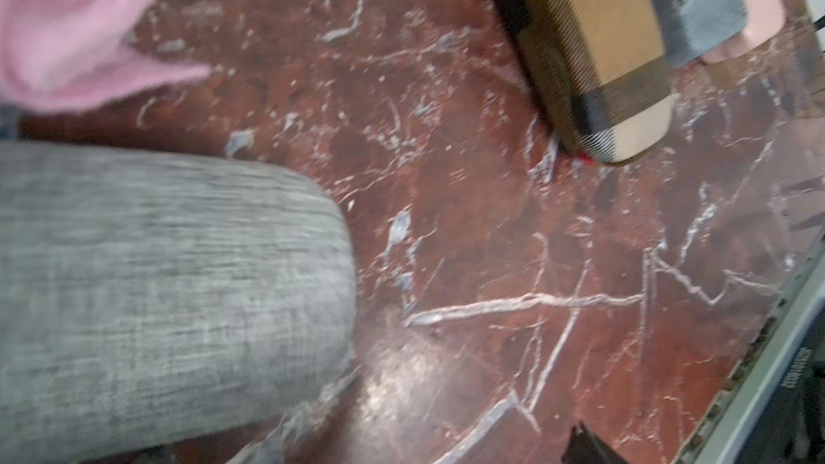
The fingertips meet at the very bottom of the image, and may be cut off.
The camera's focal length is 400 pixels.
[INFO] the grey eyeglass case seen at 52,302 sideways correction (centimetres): 5.9 left
